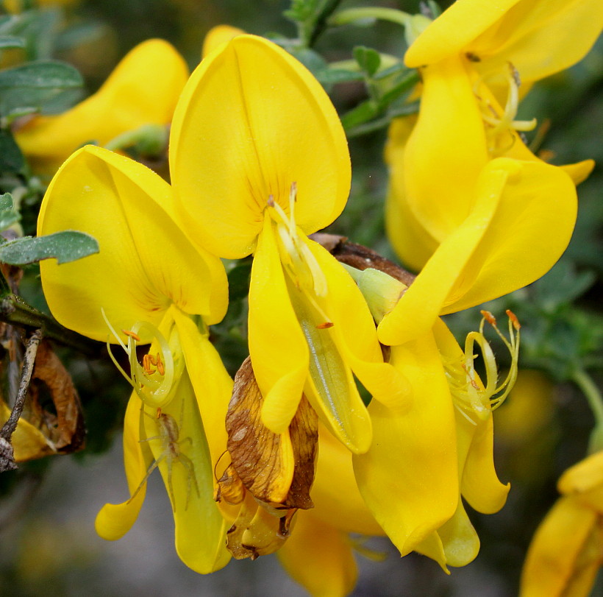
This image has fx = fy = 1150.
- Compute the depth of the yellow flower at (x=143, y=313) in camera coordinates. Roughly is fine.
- 9 centimeters.
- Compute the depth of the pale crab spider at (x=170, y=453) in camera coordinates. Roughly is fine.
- 9 centimeters.
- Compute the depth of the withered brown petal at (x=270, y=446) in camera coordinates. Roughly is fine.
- 8 centimeters.
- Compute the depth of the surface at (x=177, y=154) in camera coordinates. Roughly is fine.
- 8 centimeters.
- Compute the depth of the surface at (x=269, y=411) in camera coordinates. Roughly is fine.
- 8 centimeters.
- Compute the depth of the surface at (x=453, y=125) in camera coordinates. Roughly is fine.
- 10 centimeters.
